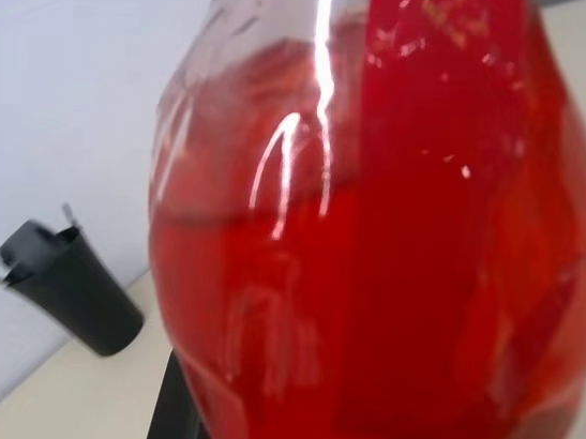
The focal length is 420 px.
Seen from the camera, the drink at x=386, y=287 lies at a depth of 2.2in.
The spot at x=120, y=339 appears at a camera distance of 16.2in.
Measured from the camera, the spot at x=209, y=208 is 3.3in away.
